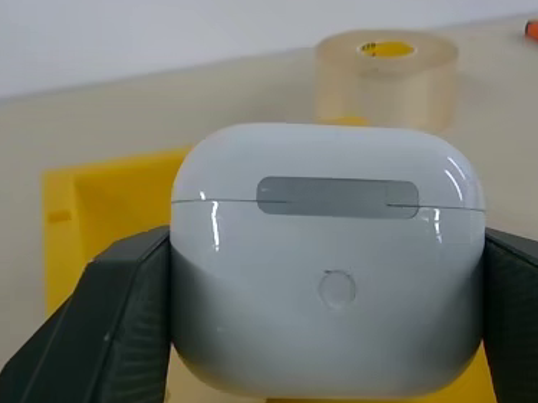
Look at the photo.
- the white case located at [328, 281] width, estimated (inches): 1.9
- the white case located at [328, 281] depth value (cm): 8.8
